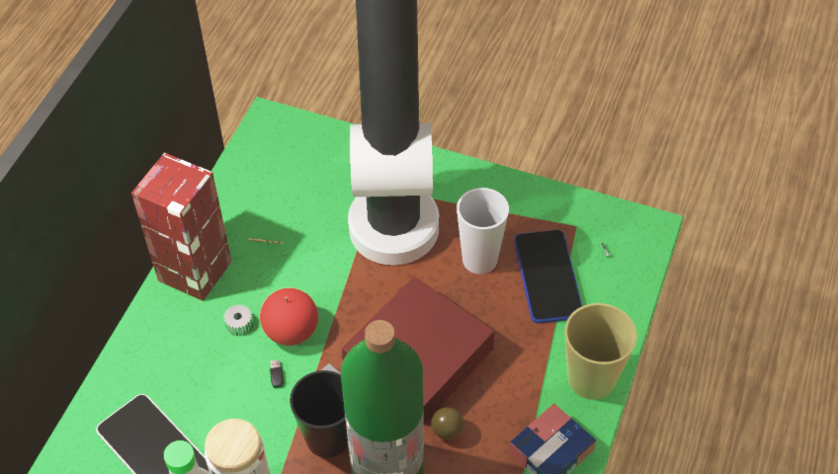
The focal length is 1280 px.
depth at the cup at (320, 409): 1.57 m
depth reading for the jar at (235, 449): 1.41 m
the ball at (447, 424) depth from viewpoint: 1.55 m
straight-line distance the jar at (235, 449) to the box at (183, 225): 0.31 m
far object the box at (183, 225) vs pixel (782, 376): pixel (782, 376)
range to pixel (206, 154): 2.01 m
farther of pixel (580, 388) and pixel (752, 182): pixel (752, 182)
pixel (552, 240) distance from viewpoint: 1.75 m
